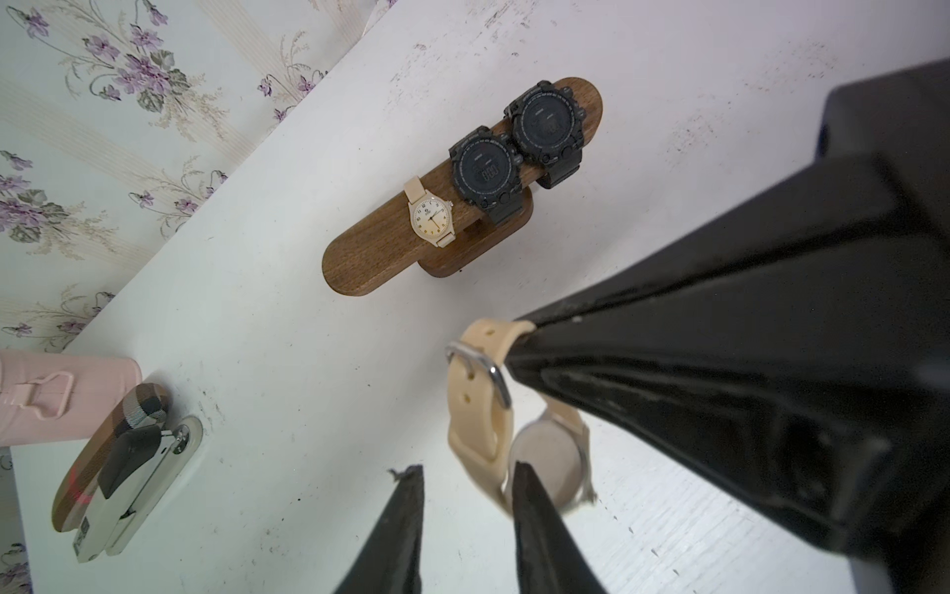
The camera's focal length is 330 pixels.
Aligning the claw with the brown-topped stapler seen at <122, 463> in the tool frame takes 0.334 meters left and 0.194 meters down.
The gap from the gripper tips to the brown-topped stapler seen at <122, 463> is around 0.416 meters.
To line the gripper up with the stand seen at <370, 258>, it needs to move 0.080 meters left.
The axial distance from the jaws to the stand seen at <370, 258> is 0.189 meters.
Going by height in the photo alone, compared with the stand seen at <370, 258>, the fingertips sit lower.
